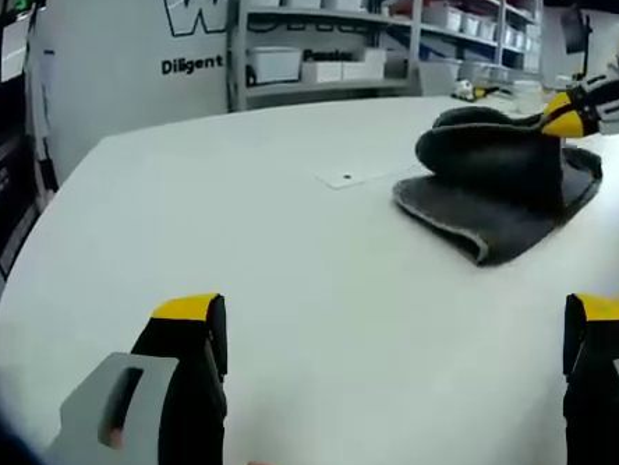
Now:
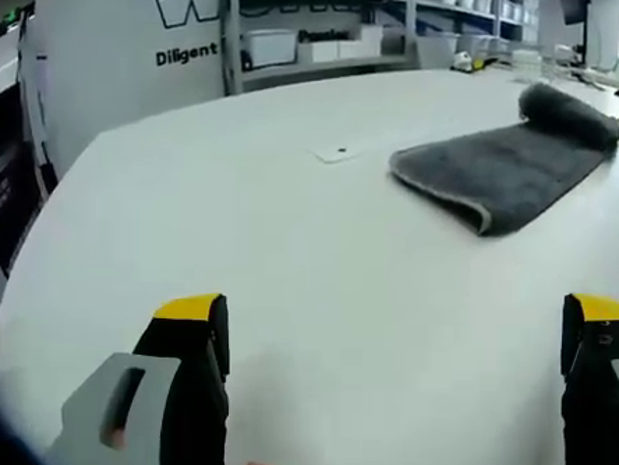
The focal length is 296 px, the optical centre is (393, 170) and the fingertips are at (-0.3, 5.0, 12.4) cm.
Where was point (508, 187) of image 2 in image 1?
[505, 220]
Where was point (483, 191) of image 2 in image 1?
[481, 223]
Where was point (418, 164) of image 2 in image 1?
[421, 194]
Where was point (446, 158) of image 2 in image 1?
[447, 189]
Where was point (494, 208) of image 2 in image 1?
[491, 240]
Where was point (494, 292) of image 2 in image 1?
[490, 317]
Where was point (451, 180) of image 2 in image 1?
[451, 212]
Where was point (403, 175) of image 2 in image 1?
[406, 204]
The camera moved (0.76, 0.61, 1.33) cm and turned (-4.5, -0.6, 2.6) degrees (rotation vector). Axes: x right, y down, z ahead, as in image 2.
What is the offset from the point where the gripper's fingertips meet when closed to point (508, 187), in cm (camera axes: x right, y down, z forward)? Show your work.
Same point in image 1: (505, 220)
Lens distortion: small
With the camera's turn undone = (505, 220) rotated by (4.5, 0.6, -2.6) degrees = (509, 191)
Parallax in y = 191 - 187 = 4 px, too small to triangulate
Estimated depth ≈ 27.4 cm
Right of the camera ≈ 11.3 cm
Down from the camera ≈ 1.7 cm
From the fingertips = (right, down, depth) - fingertips = (11.3, 1.7, 27.4) - (-0.3, 5.0, 12.4) = (11.6, -3.3, 15.0) cm
Between the fingers? no
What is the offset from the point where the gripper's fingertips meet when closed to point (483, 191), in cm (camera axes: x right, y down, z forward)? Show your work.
Same point in image 1: (481, 223)
Lens distortion: small
With the camera's turn undone = (481, 223) rotated by (4.5, 0.6, -2.6) degrees = (485, 195)
Parallax in y = 195 - 191 = 4 px, too small to triangulate
Estimated depth ≈ 26.4 cm
Right of the camera ≈ 8.4 cm
Down from the camera ≈ 1.9 cm
From the fingertips = (right, down, depth) - fingertips = (8.4, 1.9, 26.4) - (-0.3, 5.0, 12.4) = (8.7, -3.1, 14.0) cm
Between the fingers? no
